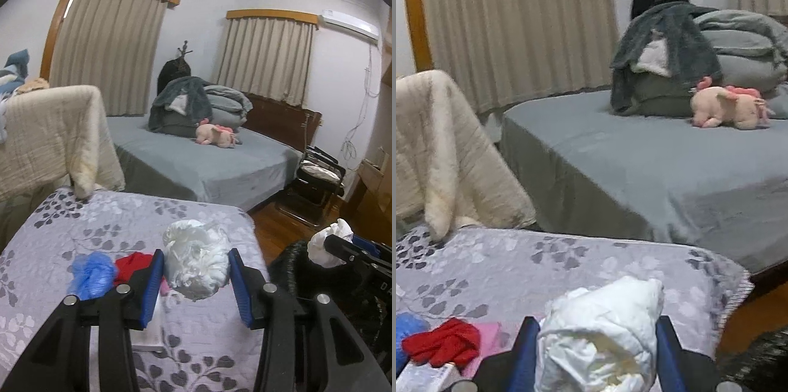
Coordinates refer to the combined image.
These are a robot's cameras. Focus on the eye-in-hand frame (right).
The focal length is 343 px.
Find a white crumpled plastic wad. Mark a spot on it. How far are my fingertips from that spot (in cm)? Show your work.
Where the fingertips would meet: pixel (599, 338), depth ≈ 12.9 cm
White crumpled plastic wad: pixel (601, 352), depth ≈ 10.1 cm
Forward = object depth - fingertip depth = 10.1 - 12.9 = -2.8 cm
Right of the fingertips ≈ 0.0 cm
Down from the fingertips ≈ -0.3 cm
Total distance = √(forward² + right² + down²) = √((-2.8)² + 0.0² + (-0.3)²) = 2.8 cm
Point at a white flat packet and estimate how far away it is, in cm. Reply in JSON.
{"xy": [417, 382], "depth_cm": 28.3}
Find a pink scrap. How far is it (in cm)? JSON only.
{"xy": [487, 333], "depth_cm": 35.7}
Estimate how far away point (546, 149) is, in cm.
128.5
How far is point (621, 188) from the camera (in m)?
0.808
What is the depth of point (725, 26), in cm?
116.0
